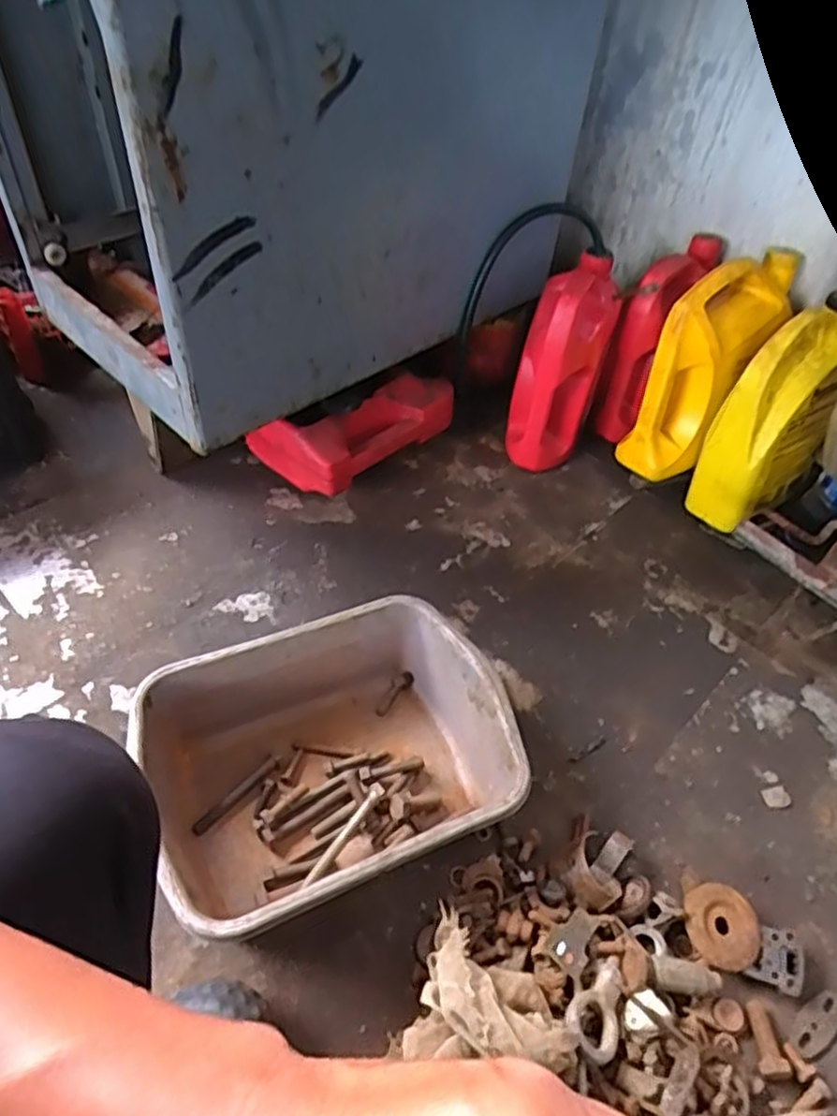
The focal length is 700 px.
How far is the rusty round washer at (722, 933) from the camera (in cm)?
65.9
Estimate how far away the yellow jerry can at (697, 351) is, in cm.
93.1
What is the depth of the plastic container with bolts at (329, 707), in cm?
71.2
